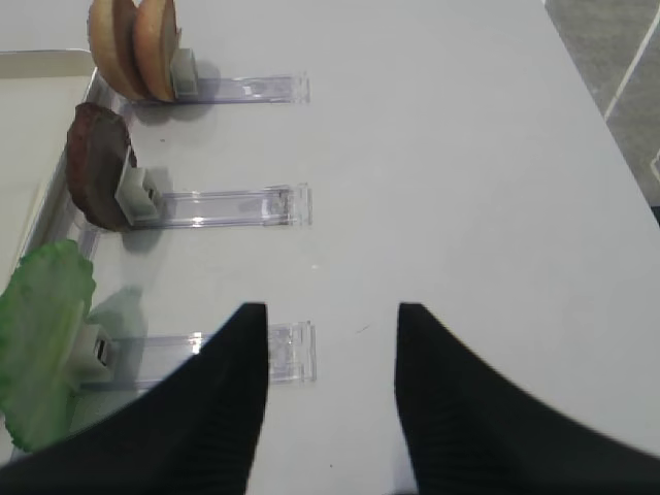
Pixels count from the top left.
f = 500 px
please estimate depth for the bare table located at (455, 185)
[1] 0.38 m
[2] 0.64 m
[1] 0.38 m
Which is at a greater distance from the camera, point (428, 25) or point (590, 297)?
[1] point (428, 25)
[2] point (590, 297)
[1] point (428, 25)
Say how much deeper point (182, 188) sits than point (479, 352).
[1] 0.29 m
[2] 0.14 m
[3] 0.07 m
[3] 0.07 m
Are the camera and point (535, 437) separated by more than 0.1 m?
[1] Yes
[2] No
[2] No
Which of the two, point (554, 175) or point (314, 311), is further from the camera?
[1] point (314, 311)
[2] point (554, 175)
[2] point (554, 175)
